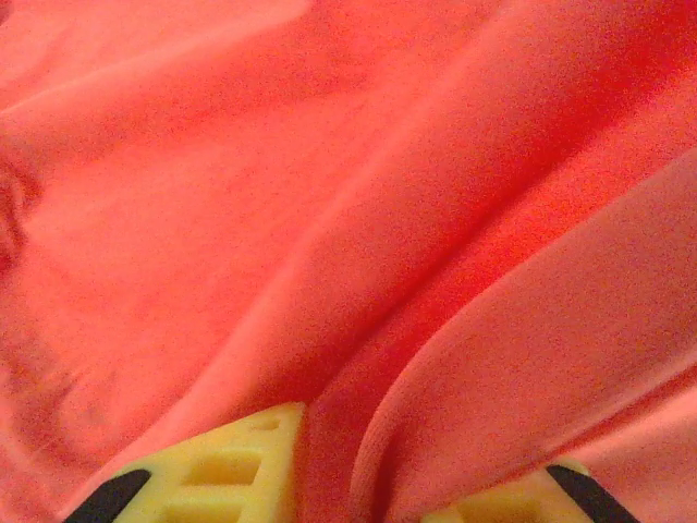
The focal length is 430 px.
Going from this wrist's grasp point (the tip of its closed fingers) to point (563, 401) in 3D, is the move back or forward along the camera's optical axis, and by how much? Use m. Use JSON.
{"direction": "back", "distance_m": 0.018}

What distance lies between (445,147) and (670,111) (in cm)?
5.6

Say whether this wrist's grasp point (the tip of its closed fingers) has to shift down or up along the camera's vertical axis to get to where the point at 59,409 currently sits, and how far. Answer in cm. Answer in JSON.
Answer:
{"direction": "down", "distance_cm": 2.2}

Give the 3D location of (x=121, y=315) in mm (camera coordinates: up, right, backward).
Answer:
(-20, -84, -161)

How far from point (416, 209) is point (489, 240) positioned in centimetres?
2.1

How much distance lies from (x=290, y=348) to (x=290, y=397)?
0.014 m

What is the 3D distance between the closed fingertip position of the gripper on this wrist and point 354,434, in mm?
23

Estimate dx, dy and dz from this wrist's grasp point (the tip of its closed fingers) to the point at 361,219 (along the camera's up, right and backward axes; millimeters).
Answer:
(48, 5, -33)

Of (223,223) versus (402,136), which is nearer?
(402,136)

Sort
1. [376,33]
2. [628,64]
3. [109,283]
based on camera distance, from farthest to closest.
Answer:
[109,283] → [376,33] → [628,64]

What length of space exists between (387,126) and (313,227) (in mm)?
40

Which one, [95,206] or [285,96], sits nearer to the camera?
[285,96]

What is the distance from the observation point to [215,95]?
15.9 centimetres

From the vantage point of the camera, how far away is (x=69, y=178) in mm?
181

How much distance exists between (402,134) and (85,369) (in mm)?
146

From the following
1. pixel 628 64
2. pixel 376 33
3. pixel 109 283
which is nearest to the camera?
pixel 628 64

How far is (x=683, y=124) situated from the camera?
0.347ft

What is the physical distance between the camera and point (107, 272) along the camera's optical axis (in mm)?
167

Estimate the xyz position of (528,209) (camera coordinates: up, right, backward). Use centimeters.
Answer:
(1.4, 5.0, -11.4)

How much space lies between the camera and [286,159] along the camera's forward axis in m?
0.149

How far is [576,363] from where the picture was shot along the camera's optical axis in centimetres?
7.7

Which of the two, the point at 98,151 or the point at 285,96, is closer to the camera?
the point at 285,96

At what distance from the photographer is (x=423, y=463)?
0.066 metres

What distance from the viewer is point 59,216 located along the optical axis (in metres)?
0.181

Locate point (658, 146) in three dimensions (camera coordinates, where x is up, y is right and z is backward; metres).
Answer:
(0.029, 0.080, -0.107)

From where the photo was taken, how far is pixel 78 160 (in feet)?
0.589

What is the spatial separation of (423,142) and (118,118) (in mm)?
126
